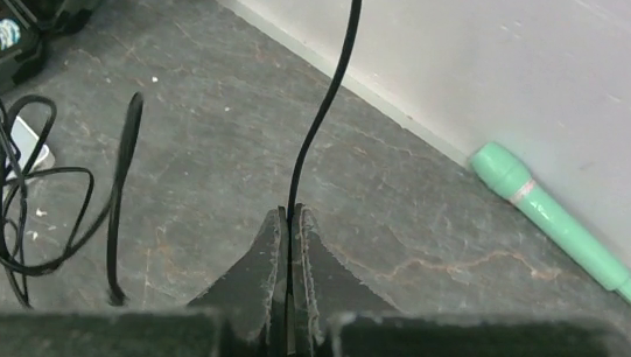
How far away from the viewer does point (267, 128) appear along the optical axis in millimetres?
598

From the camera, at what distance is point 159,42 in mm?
635

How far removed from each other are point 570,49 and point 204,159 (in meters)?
0.384

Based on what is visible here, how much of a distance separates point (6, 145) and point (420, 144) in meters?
0.465

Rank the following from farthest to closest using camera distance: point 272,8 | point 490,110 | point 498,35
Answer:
point 272,8
point 490,110
point 498,35

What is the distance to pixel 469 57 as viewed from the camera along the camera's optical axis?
53.0 centimetres

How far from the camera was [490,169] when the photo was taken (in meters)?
0.577

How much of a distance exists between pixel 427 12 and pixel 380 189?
199mm

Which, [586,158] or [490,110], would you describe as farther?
[490,110]

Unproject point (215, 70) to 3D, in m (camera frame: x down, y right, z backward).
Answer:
(-0.136, -0.127, -0.627)

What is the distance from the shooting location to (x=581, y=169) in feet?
1.776

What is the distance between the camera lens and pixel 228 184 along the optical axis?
55.9cm

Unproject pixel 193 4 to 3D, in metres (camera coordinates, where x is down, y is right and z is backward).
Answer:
(-0.237, -0.167, -0.671)

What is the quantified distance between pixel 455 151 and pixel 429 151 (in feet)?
0.106

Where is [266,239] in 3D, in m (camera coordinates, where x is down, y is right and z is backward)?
(0.014, -0.011, -0.115)

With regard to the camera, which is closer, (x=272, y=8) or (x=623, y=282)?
(x=623, y=282)

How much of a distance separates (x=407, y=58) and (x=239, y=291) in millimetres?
535

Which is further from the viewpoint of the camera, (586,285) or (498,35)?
(586,285)

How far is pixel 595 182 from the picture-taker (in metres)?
0.543

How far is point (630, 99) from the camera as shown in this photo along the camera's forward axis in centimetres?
45.3

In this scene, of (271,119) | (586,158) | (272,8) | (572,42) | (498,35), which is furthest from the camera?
(272,8)

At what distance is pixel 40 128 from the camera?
0.559m

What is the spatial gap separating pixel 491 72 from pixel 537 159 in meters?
0.119
